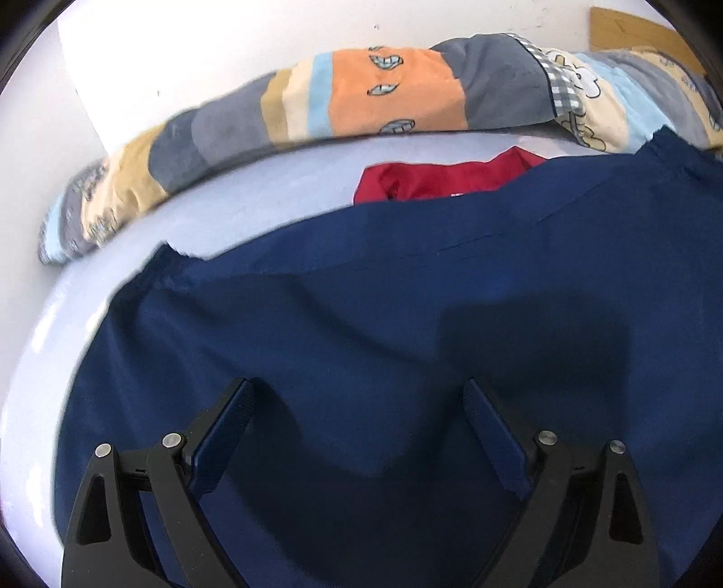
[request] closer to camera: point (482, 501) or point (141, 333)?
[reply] point (482, 501)
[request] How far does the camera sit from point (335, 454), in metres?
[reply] 0.102
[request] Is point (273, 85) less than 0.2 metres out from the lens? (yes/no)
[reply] no
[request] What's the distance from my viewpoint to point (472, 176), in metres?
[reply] 0.202
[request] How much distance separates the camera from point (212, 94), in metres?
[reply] 0.620
